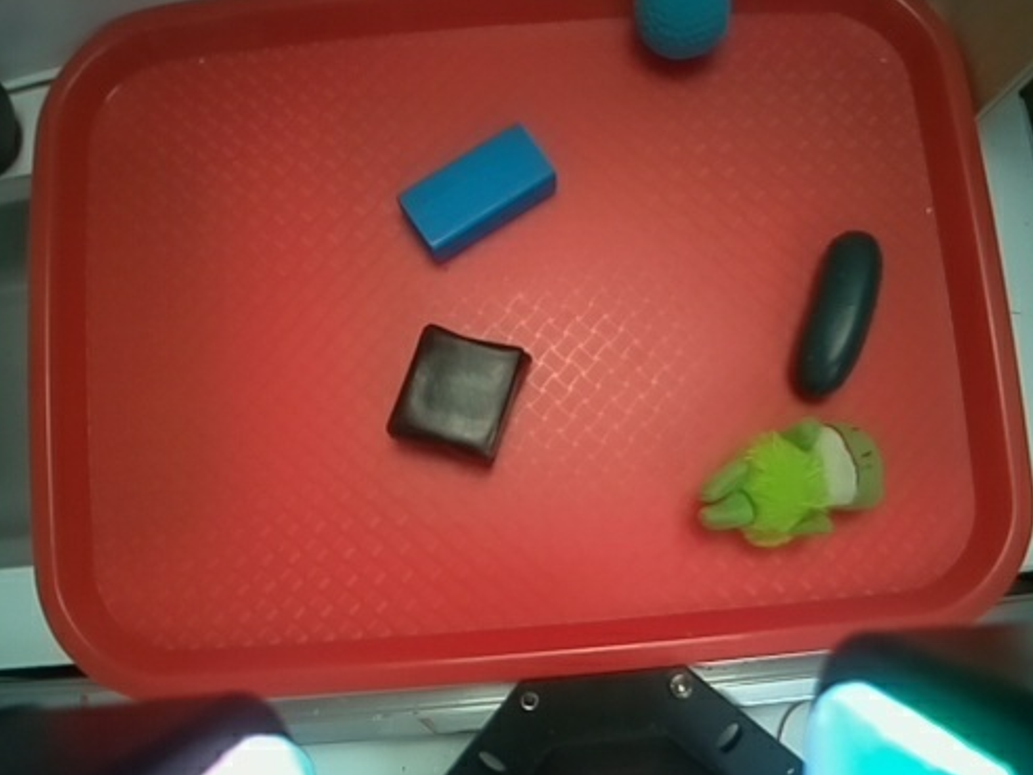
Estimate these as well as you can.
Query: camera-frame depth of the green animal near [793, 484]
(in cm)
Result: approximately 25.8 centimetres
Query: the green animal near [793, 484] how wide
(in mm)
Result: approximately 42 millimetres
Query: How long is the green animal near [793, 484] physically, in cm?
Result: approximately 7.3 centimetres
